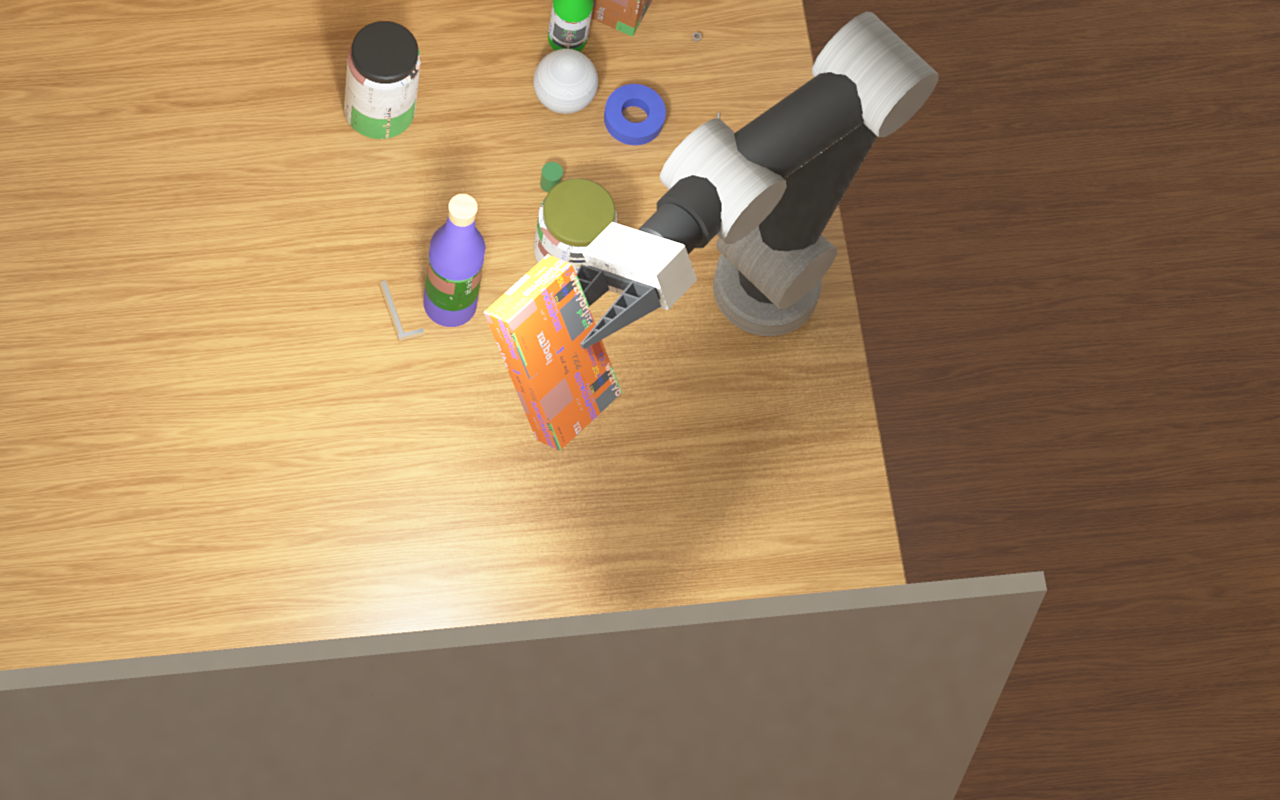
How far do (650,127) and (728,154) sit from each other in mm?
416

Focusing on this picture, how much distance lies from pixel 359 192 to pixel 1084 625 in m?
1.201

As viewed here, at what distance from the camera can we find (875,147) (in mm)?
6135

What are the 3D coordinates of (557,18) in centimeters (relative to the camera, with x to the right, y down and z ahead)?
(-9.3, -43.0, 526.7)

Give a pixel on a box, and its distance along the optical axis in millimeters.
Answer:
[553,352], 4749 millimeters

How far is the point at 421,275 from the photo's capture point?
204.35 inches

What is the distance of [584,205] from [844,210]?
101.2cm

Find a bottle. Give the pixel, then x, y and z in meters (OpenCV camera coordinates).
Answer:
(455,266), at (-0.199, -0.144, 5.038)

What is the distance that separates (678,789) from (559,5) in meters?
0.948

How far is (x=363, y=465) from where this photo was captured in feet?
16.684

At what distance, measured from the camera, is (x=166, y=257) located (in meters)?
5.170

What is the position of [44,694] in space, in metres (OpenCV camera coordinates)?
(-0.555, 0.275, 4.355)

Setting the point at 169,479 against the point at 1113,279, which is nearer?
the point at 169,479

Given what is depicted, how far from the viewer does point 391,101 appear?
5175 mm

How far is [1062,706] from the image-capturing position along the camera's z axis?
229.17 inches

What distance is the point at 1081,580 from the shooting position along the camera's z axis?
19.347 feet

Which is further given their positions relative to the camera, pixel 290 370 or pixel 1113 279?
pixel 1113 279

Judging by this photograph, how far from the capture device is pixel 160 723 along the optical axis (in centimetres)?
446.4

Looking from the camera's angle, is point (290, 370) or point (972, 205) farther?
point (972, 205)
